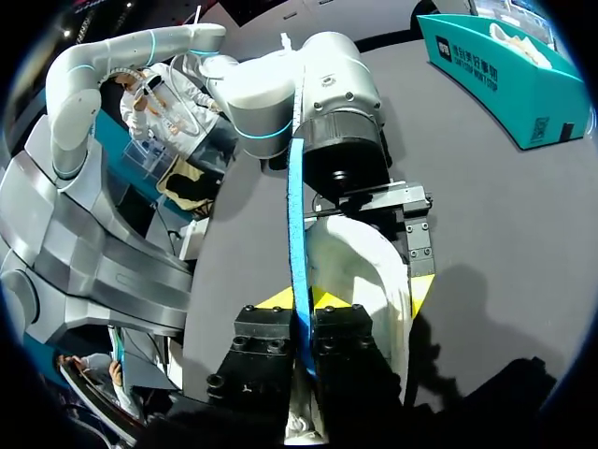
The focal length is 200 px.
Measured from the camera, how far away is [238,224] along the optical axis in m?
0.36

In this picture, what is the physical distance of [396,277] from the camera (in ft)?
0.36

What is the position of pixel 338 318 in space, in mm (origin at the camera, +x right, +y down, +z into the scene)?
(16, 48, 82)

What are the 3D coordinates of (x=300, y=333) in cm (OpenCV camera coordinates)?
(-0.1, 6.2, 9.0)

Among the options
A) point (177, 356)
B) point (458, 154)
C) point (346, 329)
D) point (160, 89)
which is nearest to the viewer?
point (346, 329)

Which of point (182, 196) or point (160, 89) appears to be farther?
point (182, 196)

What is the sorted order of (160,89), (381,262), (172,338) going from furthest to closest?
(160,89)
(172,338)
(381,262)

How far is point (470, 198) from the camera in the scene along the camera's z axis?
17.0 cm

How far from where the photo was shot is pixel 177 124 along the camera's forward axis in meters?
0.97

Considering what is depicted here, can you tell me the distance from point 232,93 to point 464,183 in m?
0.32

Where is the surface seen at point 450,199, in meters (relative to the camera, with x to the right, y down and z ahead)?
(0.172, -0.018, 0.184)

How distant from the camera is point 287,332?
76mm

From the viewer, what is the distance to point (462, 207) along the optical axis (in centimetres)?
17.3

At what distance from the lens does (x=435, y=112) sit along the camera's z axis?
0.25 metres

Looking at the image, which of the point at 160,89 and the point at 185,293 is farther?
the point at 160,89

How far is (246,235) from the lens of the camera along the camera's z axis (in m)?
0.33

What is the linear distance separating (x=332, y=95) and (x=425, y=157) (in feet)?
0.51

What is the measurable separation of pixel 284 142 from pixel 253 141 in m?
0.05

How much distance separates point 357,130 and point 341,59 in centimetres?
14.8

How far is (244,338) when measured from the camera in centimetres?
7.2

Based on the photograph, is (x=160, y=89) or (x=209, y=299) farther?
(x=160, y=89)

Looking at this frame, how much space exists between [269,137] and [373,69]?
40.2cm

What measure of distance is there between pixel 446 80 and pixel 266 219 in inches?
18.82
